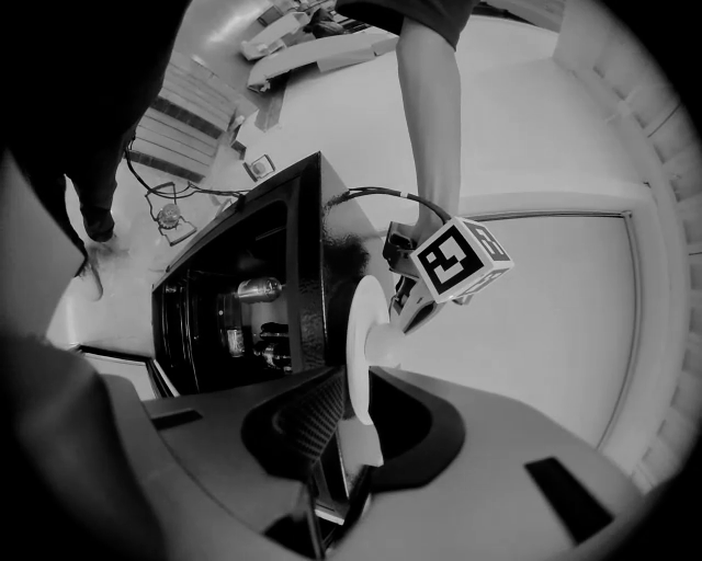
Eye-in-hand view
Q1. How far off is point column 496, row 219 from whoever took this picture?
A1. 22.0 inches

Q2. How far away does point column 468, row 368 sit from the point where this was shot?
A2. 25.3 inches

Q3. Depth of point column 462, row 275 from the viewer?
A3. 6.0 inches

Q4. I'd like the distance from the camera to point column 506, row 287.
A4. 21.6 inches

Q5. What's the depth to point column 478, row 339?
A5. 24.3 inches

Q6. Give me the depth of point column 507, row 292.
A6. 21.5 inches

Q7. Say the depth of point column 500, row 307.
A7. 22.2 inches

